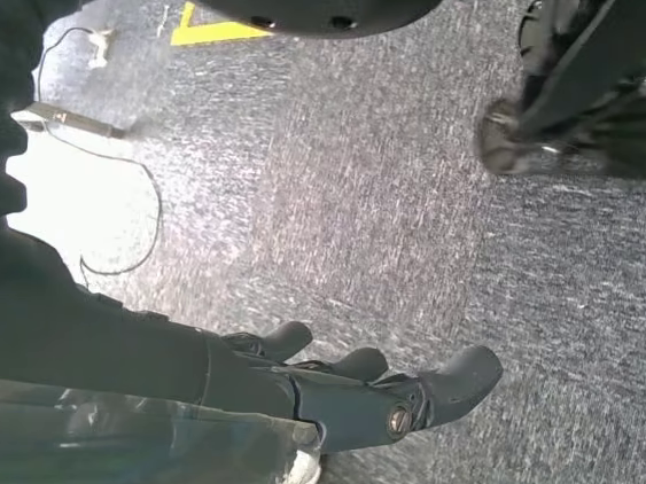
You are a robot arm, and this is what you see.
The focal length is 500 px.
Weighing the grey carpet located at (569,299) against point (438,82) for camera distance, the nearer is the grey carpet located at (569,299).
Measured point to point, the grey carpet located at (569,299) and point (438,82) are 37.7 cm apart.
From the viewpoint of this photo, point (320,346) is 80.2 cm away.
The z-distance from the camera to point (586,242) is 54.9 cm.
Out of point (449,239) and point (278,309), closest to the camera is point (449,239).
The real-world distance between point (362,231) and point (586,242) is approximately 34.0 cm.
